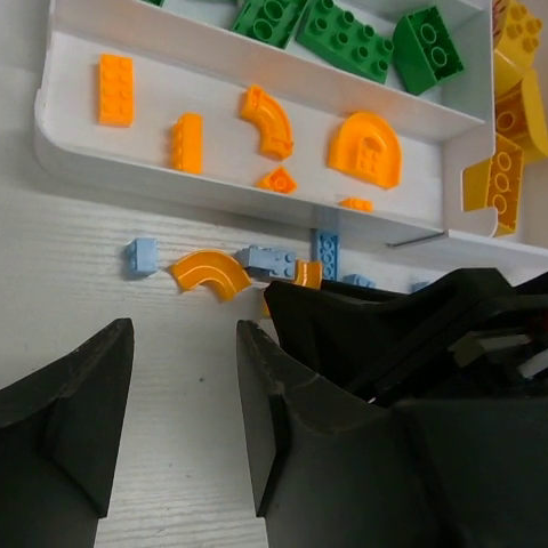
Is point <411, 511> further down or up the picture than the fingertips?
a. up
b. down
b. down
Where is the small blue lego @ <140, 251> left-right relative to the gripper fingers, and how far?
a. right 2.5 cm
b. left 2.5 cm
b. left 2.5 cm
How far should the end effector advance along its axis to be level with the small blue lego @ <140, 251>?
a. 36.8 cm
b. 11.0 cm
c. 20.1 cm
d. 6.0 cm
d. 6.0 cm
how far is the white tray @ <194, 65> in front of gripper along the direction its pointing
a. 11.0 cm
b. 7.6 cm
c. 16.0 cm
c. 16.0 cm
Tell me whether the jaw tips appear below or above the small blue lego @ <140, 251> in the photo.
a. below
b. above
a. below
